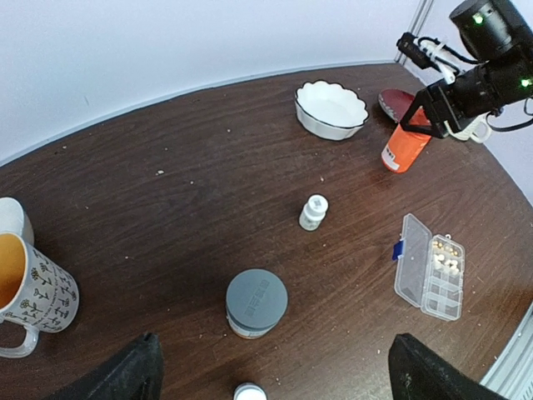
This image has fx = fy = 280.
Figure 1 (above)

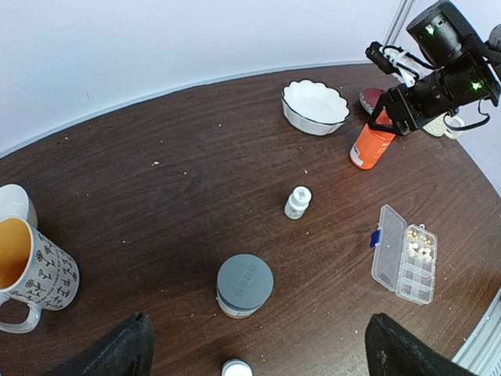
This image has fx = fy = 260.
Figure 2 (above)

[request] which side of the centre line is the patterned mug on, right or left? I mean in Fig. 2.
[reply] Left
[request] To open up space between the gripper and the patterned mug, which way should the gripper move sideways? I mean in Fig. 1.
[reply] Right
